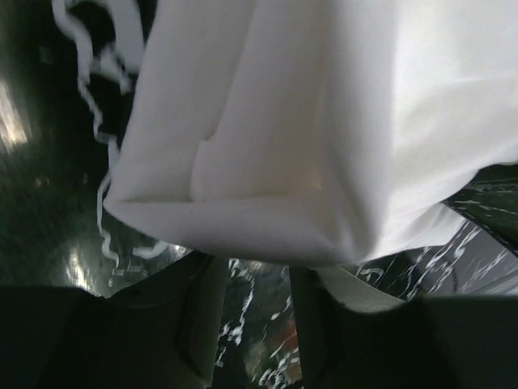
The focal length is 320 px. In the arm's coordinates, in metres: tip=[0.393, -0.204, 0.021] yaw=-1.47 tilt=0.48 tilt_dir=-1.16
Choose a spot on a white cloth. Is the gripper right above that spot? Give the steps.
White cloth: at (303, 133)
Where the gripper would land: (248, 226)
Offset right in the image ~ 0.007 m
Offset up in the image ~ 0.064 m
Image right, in the arm's axes = (cos(yaw), sin(yaw)) = (cos(-1.47), sin(-1.47)) = (0.101, -0.995)
Image up, in the arm's axes = (-sin(yaw), cos(yaw)) = (0.995, 0.101)
Move = offset right * image right + offset up * image up = 0.007 * (0.101, -0.995) + 0.064 * (0.995, 0.101) = (0.064, -0.001) m
Goal = tip + move = (0.393, -0.204) + (0.064, -0.001) = (0.457, -0.205) m
Length of the move = sqrt(0.064**2 + (-0.001)**2) = 0.064 m
Lined up (within 0.02 m)? 0.064 >= 0.02, so no
